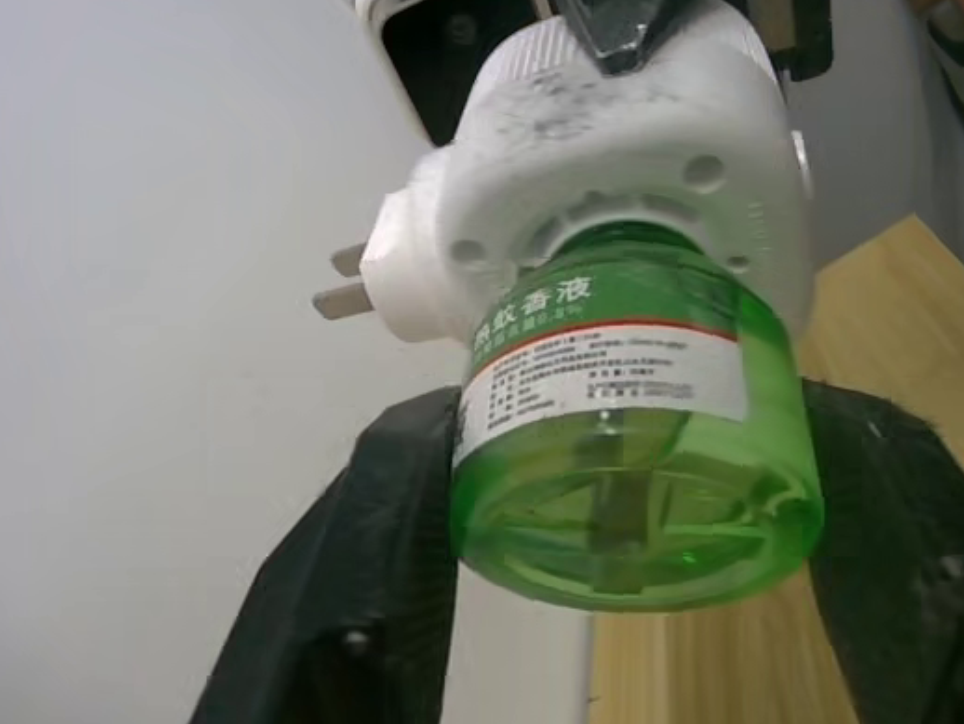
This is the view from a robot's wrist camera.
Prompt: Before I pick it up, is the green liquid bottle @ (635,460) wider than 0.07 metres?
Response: No

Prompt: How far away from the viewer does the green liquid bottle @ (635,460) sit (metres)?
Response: 0.070 metres

